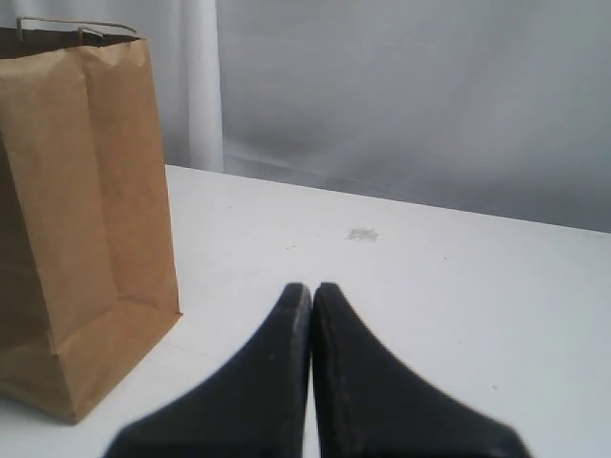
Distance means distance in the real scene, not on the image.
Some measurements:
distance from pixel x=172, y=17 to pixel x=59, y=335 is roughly 65 centimetres
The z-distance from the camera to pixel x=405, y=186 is 85 centimetres.
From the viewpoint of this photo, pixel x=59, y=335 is 33 centimetres away.
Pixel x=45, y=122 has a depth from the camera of 29 centimetres.
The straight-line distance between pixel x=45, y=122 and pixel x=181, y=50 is 60 centimetres.
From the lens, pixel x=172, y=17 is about 82 centimetres away.
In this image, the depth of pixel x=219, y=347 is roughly 44 centimetres.
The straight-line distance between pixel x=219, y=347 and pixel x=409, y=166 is 52 centimetres.
